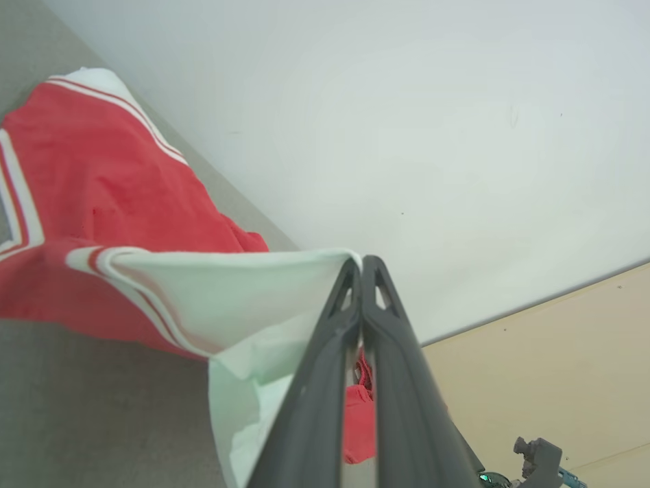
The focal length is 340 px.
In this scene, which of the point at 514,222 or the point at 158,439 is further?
the point at 514,222

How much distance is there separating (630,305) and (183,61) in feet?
4.409

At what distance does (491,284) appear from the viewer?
1101 mm

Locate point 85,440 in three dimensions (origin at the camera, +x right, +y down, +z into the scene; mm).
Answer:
(-150, 123, 209)

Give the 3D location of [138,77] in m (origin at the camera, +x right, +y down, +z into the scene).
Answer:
(-0.277, -0.249, 0.522)

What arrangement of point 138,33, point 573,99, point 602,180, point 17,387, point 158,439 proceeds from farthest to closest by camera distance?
1. point 602,180
2. point 573,99
3. point 138,33
4. point 158,439
5. point 17,387

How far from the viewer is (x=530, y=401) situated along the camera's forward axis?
0.936 metres

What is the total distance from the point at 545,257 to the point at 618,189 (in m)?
0.283

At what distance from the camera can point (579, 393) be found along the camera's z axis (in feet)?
2.997

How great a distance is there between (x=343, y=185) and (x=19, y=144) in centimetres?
54.8

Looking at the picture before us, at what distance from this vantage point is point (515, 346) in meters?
1.016

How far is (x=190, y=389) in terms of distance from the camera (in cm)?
29.9

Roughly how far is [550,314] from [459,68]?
88.6 cm

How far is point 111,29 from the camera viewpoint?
1.553ft

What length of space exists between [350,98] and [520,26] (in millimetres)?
313

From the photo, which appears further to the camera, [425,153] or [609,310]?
[609,310]

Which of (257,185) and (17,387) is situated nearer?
(17,387)

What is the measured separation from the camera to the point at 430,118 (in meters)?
0.644

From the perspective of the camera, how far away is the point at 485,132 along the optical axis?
2.218 feet

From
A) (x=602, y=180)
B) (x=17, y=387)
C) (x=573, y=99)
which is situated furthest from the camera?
(x=602, y=180)

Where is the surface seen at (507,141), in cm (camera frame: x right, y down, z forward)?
(40.0, -22.6, 69.7)

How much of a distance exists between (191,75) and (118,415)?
49.0cm

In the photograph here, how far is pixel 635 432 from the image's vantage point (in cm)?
82.3
